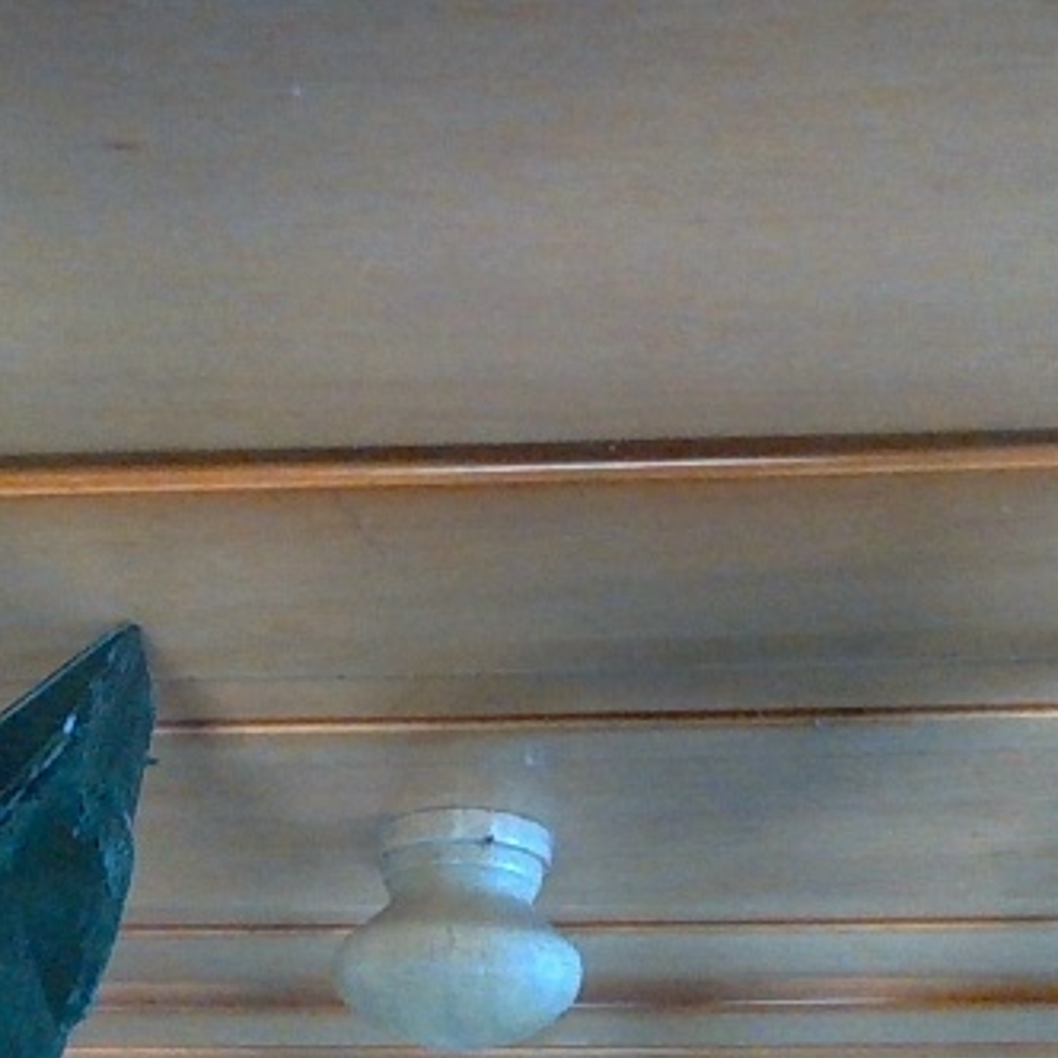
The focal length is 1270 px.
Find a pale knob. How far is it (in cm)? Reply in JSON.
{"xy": [463, 941], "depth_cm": 12.3}
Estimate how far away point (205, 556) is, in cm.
9.1
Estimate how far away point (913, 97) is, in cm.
6.2
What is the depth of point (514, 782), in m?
0.125
